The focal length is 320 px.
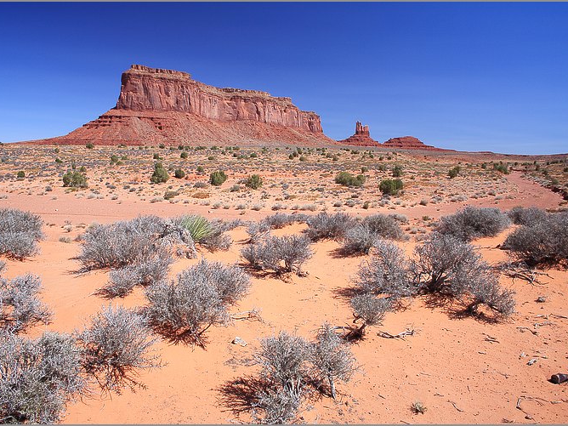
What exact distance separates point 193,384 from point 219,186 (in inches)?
890

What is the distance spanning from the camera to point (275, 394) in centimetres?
325

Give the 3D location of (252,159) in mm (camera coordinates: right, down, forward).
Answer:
(-4850, -8145, 49287)

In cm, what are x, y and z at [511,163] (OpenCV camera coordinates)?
(5020, -1089, 7189)

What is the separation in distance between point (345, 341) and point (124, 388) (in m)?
2.85

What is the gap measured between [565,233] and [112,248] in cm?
976

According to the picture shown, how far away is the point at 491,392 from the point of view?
12.2 ft

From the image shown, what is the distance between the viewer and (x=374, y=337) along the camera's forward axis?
477 cm

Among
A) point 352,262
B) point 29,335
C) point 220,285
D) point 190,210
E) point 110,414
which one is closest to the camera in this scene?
point 110,414

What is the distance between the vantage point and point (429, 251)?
636 cm

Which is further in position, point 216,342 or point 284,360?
point 216,342

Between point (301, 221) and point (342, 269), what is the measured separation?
487 centimetres

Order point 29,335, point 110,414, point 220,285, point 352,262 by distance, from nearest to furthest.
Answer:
point 110,414
point 29,335
point 220,285
point 352,262

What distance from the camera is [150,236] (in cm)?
761

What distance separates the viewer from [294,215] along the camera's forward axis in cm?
1281

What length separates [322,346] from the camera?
144 inches

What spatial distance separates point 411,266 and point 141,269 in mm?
5150

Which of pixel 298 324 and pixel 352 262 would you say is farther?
pixel 352 262

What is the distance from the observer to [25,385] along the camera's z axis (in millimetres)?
2879

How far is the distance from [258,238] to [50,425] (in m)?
7.09

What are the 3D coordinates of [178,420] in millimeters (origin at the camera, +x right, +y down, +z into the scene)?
(-1057, 2071, 3235)

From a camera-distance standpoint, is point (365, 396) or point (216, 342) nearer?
point (365, 396)

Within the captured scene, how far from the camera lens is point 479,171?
4493cm
